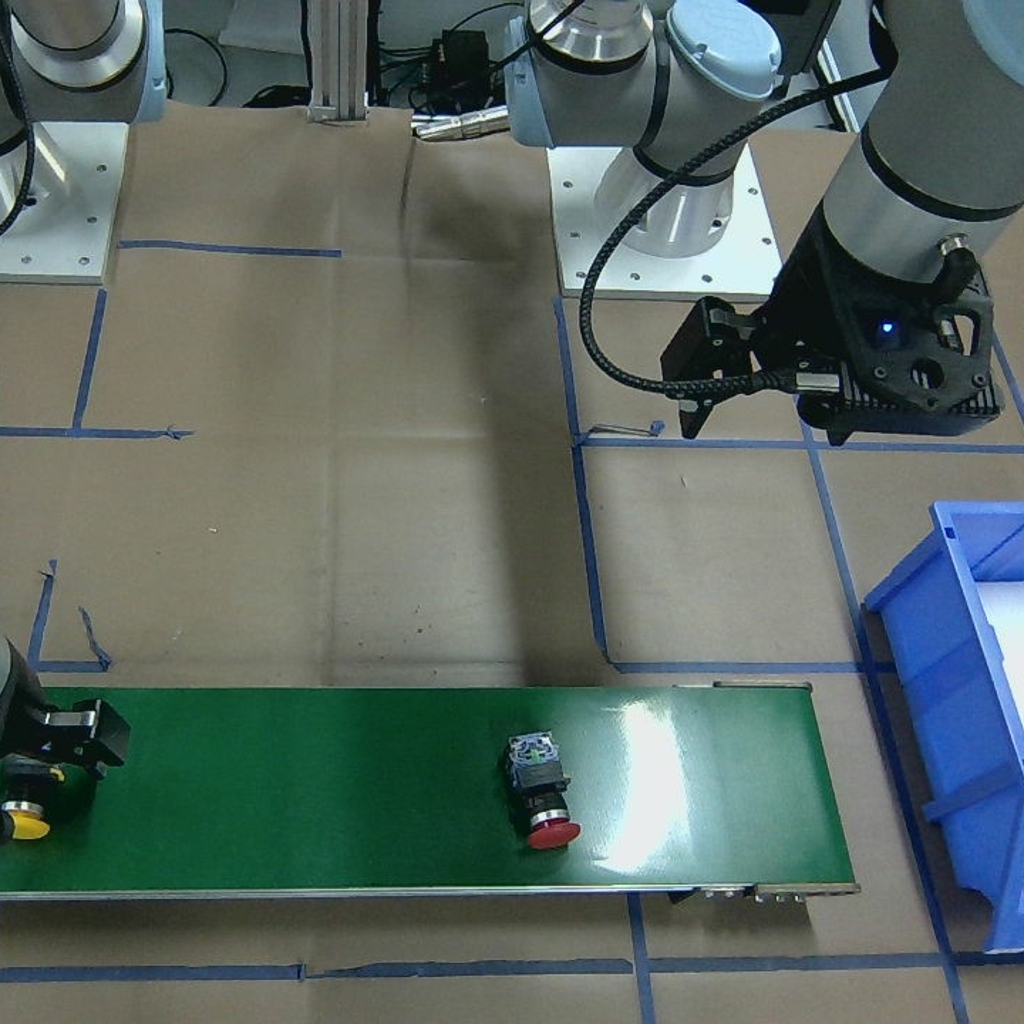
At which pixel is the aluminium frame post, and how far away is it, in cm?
(340, 29), 109.0 cm
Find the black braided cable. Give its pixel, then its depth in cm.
(643, 198), 106.4 cm
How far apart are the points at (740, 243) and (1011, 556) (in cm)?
45.1
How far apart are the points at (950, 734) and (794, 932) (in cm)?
20.1
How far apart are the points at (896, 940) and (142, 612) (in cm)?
66.7
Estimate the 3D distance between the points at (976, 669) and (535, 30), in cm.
66.2
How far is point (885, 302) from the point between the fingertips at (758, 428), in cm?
16.4
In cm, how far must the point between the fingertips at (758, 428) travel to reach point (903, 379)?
18.2
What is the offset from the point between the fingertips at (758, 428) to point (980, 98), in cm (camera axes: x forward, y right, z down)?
-24.6, -0.5, -10.0
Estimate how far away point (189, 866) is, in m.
0.700
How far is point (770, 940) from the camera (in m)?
0.765
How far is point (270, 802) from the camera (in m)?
0.731
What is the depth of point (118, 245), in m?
1.087
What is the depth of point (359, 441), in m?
0.972
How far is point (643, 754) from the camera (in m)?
0.763
